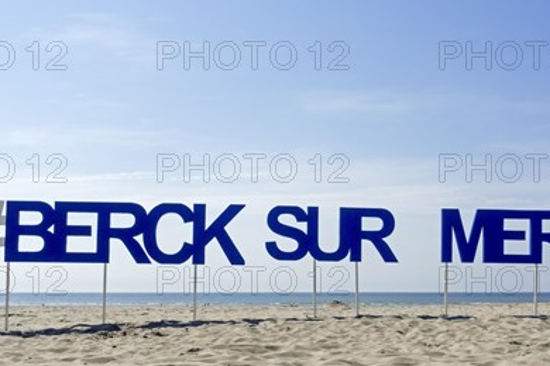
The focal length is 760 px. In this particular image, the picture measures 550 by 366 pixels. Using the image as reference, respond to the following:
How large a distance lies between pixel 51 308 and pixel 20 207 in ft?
34.6

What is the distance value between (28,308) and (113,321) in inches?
398

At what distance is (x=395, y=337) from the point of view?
9.51m

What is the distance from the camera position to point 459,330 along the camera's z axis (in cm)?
1022

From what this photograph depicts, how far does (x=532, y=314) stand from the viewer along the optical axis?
1473cm

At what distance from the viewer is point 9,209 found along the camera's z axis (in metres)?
13.6

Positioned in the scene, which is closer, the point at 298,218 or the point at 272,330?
the point at 272,330

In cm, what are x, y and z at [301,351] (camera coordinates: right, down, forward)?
(27, 173, 773)

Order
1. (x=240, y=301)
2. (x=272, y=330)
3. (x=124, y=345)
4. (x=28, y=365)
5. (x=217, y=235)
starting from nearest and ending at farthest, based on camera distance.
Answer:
(x=28, y=365), (x=124, y=345), (x=272, y=330), (x=217, y=235), (x=240, y=301)

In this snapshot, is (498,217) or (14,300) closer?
(498,217)

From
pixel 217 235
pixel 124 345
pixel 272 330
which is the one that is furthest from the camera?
pixel 217 235

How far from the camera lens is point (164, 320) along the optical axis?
14.4 m

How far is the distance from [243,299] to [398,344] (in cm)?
4669

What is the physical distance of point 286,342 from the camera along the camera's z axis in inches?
340

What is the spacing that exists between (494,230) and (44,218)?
8463 mm

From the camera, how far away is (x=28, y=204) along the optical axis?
13.7 meters

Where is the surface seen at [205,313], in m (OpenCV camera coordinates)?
(-1.65, 3.09, 17.91)

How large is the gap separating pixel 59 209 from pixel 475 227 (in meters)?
7.82

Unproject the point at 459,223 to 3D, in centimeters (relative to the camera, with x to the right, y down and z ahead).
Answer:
(360, 79, 1471)

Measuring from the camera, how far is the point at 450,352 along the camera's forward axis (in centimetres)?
745

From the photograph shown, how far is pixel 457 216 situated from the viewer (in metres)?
14.8

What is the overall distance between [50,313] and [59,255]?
6.72 metres

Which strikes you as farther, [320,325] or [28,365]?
[320,325]
